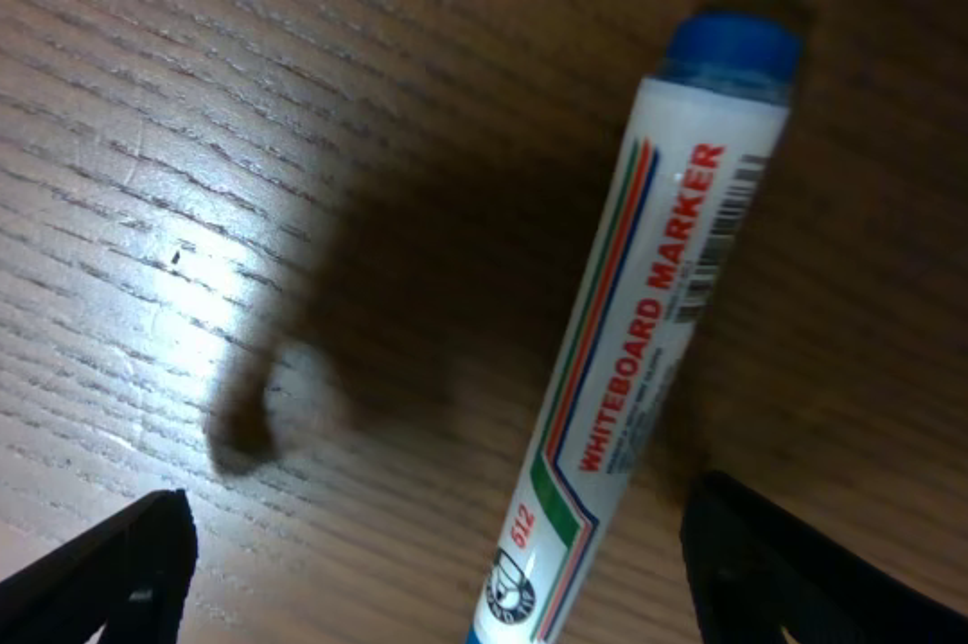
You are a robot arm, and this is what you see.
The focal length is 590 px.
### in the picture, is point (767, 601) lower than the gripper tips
Yes.

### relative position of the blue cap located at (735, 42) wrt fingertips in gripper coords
In the end effector's own frame, reaching the blue cap located at (735, 42) takes a move of 1.3 inches to the right, 2.9 inches up and 0.2 inches back.

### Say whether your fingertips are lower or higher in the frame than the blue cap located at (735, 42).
The fingertips are lower in the frame.

